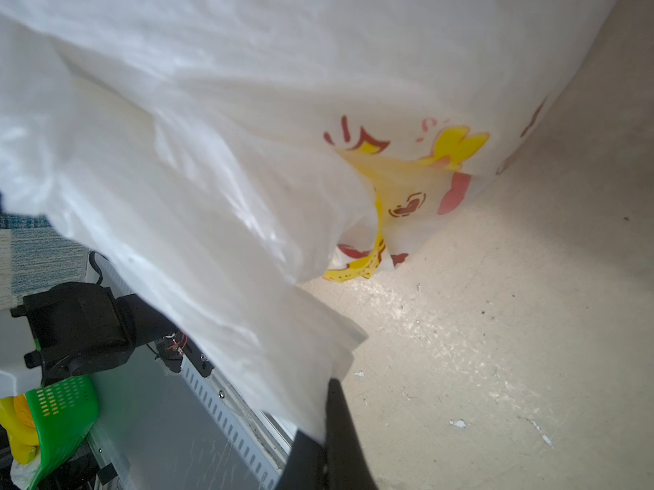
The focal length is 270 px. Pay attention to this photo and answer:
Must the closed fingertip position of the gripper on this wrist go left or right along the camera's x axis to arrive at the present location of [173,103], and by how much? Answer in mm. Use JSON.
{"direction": "left", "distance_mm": 29}

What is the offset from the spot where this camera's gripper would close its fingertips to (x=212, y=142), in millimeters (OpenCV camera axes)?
(-22, -68, -44)

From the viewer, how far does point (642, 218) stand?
0.14m

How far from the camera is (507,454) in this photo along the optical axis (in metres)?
0.19

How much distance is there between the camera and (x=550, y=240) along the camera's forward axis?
165 mm

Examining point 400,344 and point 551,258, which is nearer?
point 551,258

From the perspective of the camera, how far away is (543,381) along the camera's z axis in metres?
0.17

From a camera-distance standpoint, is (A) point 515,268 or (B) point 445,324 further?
(B) point 445,324

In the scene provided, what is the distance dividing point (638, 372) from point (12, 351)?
45.9 cm

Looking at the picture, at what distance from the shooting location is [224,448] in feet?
1.21

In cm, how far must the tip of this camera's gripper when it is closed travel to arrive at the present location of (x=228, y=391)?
31.0

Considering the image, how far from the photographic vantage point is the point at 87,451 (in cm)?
66.6

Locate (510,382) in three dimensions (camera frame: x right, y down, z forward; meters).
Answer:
(0.122, 0.085, 0.185)

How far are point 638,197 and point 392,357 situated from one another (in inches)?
6.91

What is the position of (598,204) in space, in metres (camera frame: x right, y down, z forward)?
(0.149, -0.021, 0.152)

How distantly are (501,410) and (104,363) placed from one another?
1.206 ft

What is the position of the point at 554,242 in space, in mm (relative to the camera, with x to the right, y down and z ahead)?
(135, -2, 164)

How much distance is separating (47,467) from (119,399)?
0.18 metres

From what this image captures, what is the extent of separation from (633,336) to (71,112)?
24.7 cm

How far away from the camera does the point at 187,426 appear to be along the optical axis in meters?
0.41

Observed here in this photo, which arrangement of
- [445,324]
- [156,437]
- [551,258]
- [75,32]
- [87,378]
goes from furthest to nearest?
[87,378] > [156,437] > [445,324] > [551,258] > [75,32]

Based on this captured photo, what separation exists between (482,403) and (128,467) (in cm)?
69.0

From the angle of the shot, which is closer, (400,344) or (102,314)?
(400,344)

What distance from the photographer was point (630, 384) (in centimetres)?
15.4

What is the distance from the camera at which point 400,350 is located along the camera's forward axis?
0.732 ft

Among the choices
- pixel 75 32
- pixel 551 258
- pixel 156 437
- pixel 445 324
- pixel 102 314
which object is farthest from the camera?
pixel 156 437

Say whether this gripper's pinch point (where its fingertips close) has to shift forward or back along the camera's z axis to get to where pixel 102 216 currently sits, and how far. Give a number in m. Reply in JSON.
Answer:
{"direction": "back", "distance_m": 0.045}
